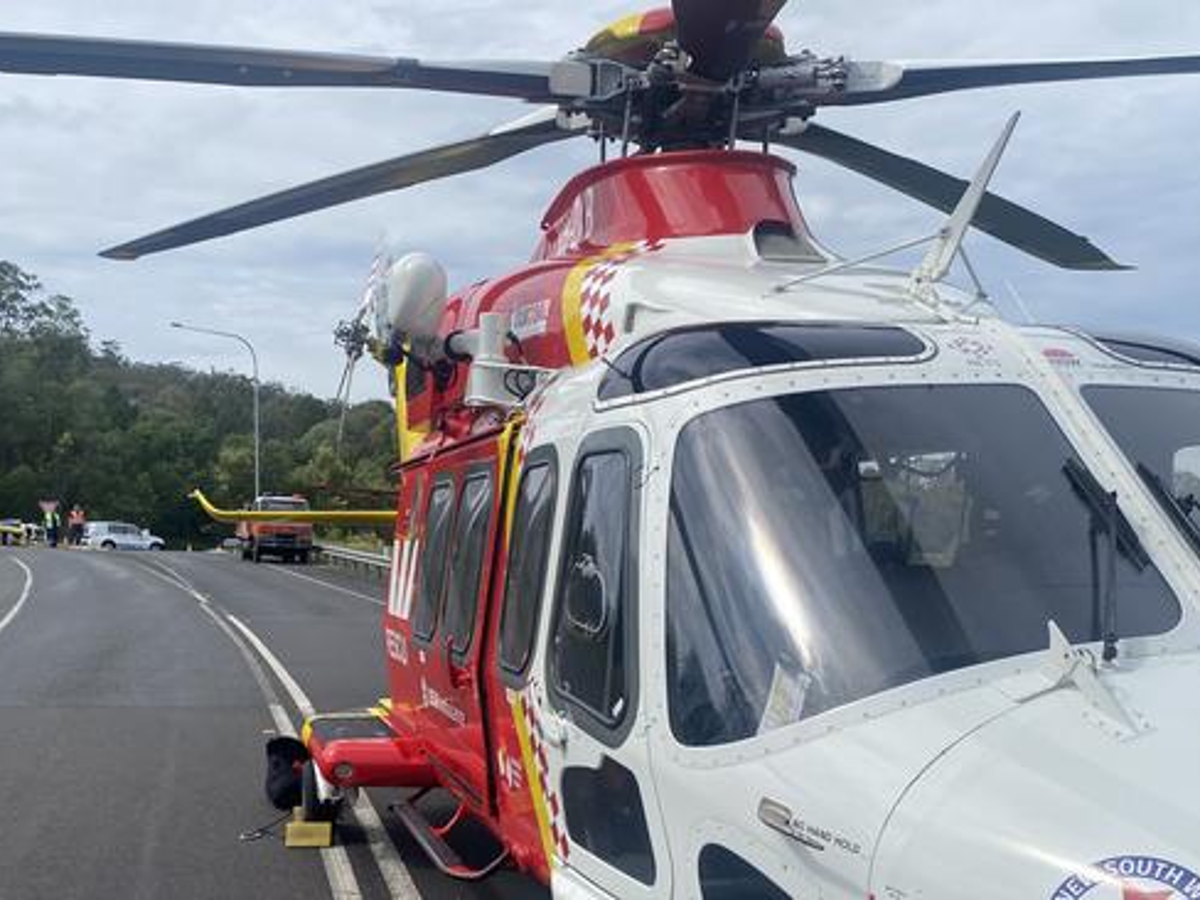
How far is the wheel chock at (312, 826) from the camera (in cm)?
710.9
